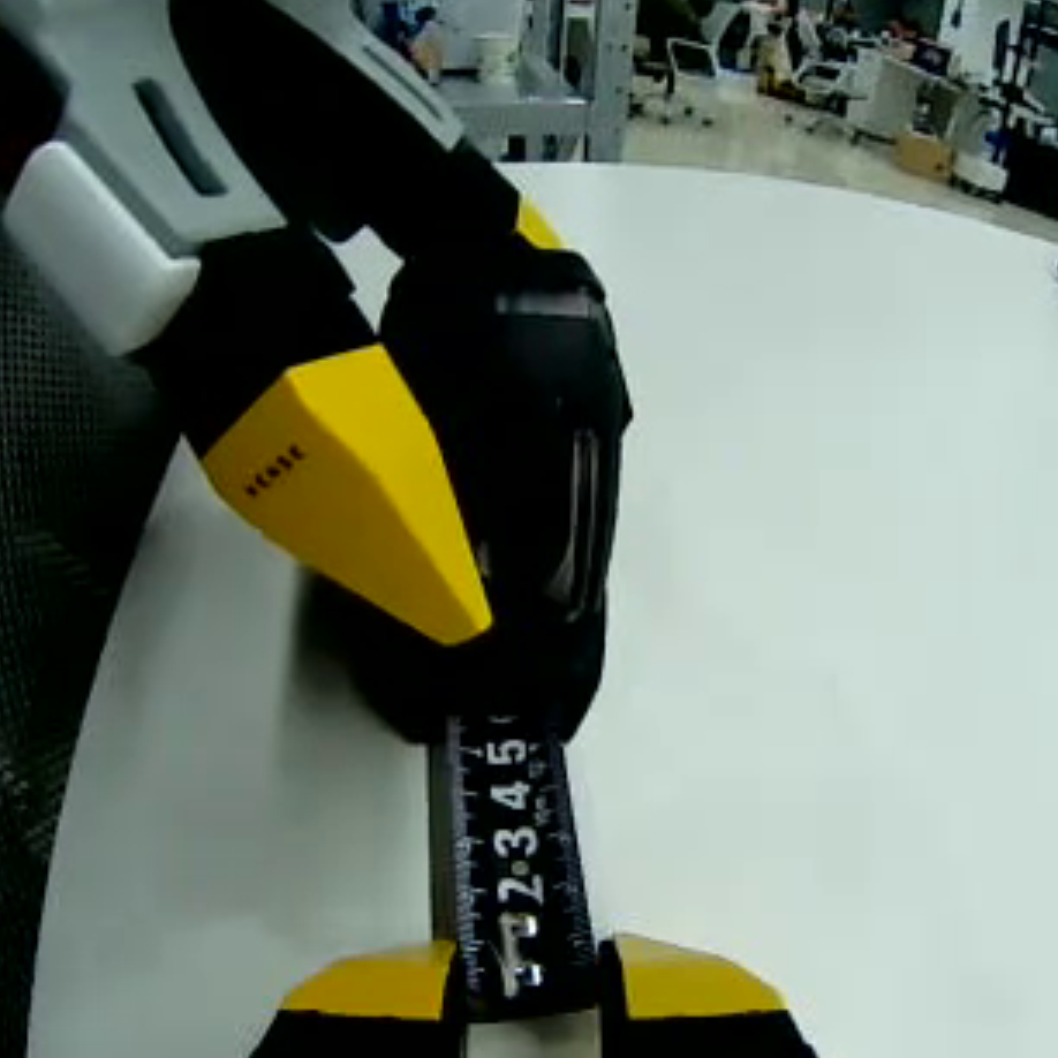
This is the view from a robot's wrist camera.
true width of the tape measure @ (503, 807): 2.4 cm
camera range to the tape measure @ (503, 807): 13.2 cm
